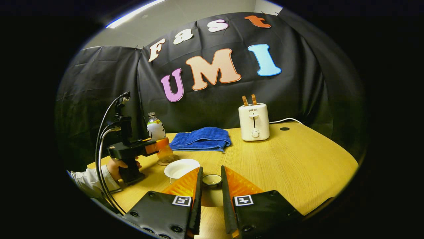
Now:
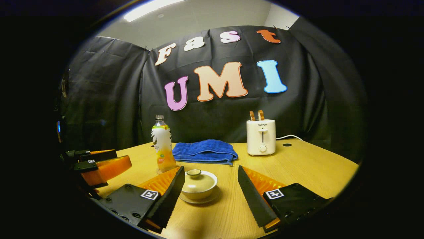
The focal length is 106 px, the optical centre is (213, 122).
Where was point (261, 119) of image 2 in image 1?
[254, 103]
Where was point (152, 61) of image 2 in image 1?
[145, 58]
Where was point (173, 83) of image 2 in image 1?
[168, 76]
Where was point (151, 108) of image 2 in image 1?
[151, 102]
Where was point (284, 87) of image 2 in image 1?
[278, 70]
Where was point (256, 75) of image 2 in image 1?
[249, 59]
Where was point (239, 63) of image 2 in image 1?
[229, 50]
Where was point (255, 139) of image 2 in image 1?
[247, 125]
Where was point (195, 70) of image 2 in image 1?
[187, 61]
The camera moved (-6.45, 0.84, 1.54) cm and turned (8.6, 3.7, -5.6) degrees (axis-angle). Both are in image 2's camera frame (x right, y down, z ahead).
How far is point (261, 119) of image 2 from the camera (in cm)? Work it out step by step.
Match in image 1: (254, 103)
Lens distortion: too large to triangulate
Estimated depth ≈ 45.8 cm
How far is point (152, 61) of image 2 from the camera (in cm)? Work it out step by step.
Match in image 1: (145, 58)
Lens distortion: too large to triangulate
Estimated depth ≈ 91.5 cm
